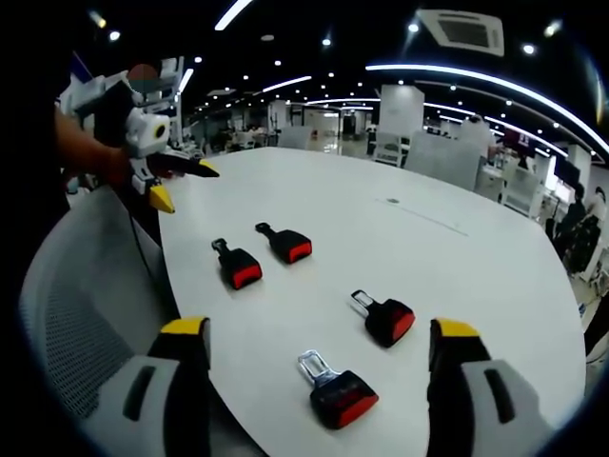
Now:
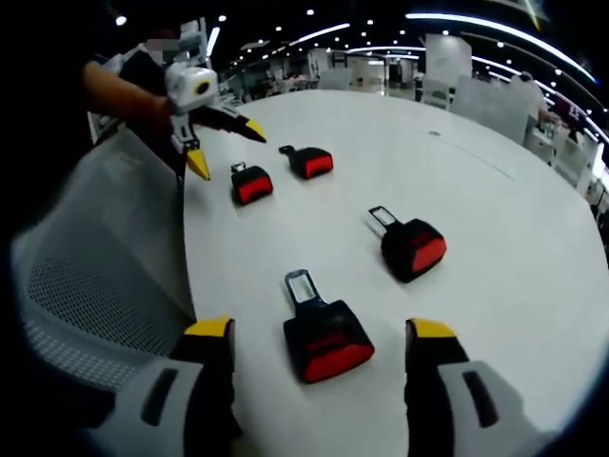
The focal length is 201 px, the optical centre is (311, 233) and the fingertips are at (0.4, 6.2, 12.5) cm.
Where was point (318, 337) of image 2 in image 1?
[340, 398]
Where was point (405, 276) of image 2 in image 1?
[388, 343]
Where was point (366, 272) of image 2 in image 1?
[357, 345]
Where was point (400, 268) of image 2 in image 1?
[383, 338]
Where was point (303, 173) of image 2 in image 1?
[285, 258]
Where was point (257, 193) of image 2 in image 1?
[248, 279]
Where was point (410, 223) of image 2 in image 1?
[386, 302]
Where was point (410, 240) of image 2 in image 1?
[390, 317]
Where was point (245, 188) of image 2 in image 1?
[238, 276]
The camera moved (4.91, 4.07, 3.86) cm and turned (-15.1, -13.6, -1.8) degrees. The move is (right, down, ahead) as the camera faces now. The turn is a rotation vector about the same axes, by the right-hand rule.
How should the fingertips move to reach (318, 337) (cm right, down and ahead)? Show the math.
Match in image 1: (340, 398)
Lens distortion: too large to triangulate
Estimated depth: about 10.9 cm
Right of the camera: about 0.4 cm
Down from the camera: about 6.2 cm
From the fingertips = (right, down, depth) - fingertips = (0.4, 6.2, 10.9) - (0.4, 6.2, 12.5) = (0.0, 0.0, -1.6) cm
Between the fingers? yes
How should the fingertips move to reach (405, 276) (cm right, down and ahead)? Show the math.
Match in image 1: (388, 343)
Lens distortion: too large to triangulate
Estimated depth: about 15.1 cm
Right of the camera: about 7.8 cm
Down from the camera: about 3.6 cm
From the fingertips = (right, down, depth) - fingertips = (7.8, 3.6, 15.1) - (0.4, 6.2, 12.5) = (7.4, -2.6, 2.6) cm
Between the fingers? no
